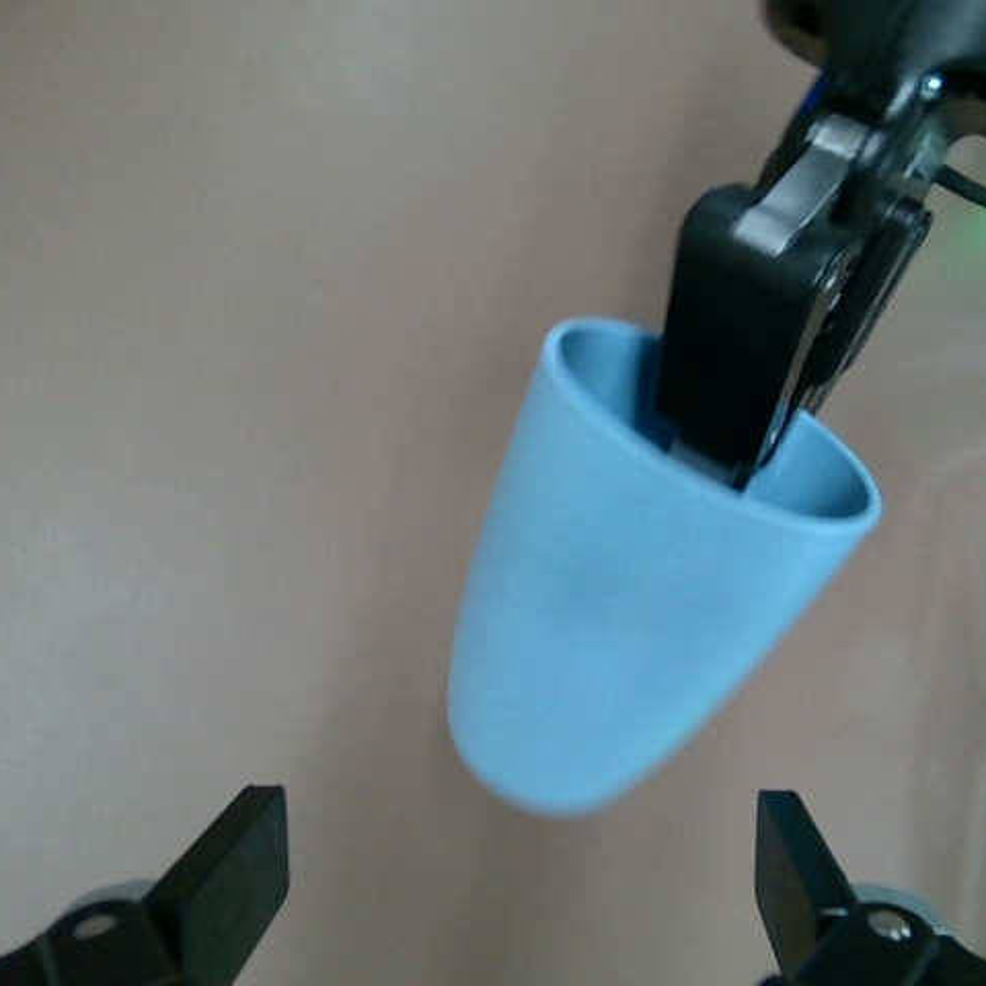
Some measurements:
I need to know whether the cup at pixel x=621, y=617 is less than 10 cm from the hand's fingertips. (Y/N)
Y
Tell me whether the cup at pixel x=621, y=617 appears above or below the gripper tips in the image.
above
